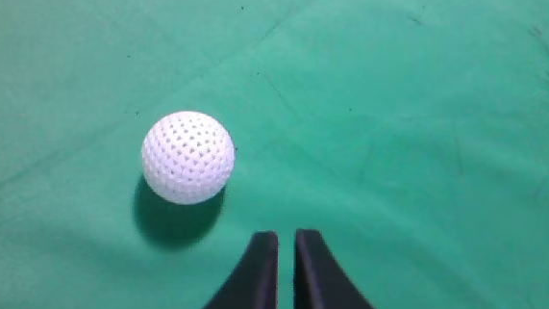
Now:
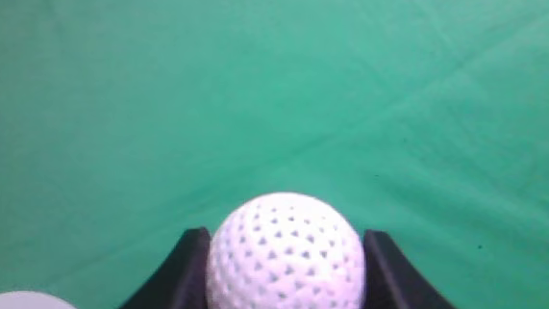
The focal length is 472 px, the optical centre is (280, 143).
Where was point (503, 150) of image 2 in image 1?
[337, 129]
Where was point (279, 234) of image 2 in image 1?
moved
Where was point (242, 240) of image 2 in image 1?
moved
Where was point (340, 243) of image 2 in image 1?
moved
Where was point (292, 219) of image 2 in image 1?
moved
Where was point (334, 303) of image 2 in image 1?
moved
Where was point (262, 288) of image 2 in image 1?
moved
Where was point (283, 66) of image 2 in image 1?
[37, 32]
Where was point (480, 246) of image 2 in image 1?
hidden
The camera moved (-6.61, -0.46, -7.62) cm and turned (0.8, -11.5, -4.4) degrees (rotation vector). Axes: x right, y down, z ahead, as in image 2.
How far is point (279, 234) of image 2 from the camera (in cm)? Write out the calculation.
Same point in image 1: it moved, so can't triangulate
Depth by eye ≈ 10.4 cm
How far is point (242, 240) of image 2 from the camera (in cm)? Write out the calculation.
Same point in image 1: it moved, so can't triangulate
Depth by eye ≈ 10.5 cm
